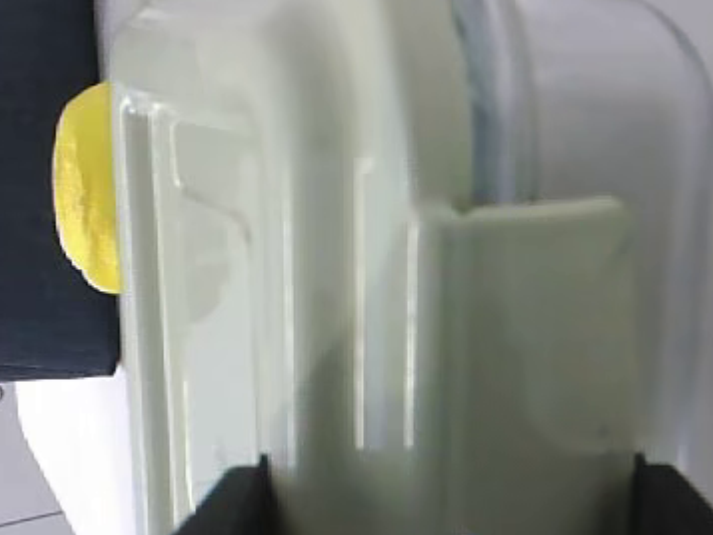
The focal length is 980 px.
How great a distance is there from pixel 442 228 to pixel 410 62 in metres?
0.01

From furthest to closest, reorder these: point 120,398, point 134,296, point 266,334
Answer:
point 120,398 > point 134,296 > point 266,334

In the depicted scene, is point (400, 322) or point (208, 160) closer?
point (400, 322)

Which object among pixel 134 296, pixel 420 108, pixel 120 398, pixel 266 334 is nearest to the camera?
pixel 420 108

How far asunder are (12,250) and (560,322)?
0.39 meters

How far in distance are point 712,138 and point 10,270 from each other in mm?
374

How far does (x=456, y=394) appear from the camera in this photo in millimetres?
89

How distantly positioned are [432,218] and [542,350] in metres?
0.02

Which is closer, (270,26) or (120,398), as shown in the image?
(270,26)

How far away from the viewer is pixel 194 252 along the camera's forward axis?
0.14m

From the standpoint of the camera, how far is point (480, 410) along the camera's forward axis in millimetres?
90

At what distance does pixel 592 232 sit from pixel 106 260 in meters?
0.26

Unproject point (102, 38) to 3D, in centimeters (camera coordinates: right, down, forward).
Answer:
(-10.8, -9.8, 44.3)

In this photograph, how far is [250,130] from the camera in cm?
10.7

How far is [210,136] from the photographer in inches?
4.87

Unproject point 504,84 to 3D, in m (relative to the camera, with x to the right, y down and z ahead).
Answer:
(0.013, -0.017, 0.089)

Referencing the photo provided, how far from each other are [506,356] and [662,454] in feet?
0.17

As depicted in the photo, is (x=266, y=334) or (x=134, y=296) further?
(x=134, y=296)

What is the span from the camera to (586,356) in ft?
0.31

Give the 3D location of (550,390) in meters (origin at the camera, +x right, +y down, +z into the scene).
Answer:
(0.019, 0.012, 0.093)

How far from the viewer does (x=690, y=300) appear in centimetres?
12.7

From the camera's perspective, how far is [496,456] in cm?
9.2

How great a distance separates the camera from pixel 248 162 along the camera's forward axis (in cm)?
11.2
